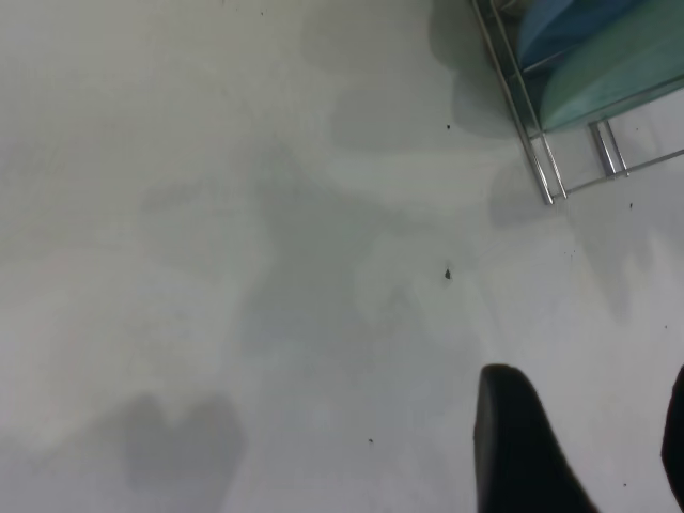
est. distance the spot at pixel [407, 274] to the rack at [540, 160]: 134 mm.
est. distance the spot at pixel [359, 393] to the spot at pixel [283, 200]: 80 mm.
est. distance the spot at pixel [343, 202] to the spot at pixel [352, 353]: 62 mm.
est. distance the spot at pixel [512, 79] to the spot at pixel [345, 181]: 140 mm.
the rack at [540, 160] depth from viewpoint: 369 mm.
